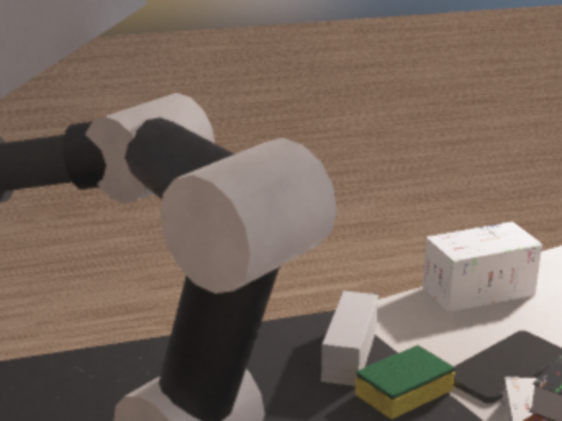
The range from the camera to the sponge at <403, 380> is 110.6 cm.
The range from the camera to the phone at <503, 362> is 117.8 cm.
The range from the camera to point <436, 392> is 112.4 cm.
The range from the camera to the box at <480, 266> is 128.3 cm.
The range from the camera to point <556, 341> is 123.5 cm.
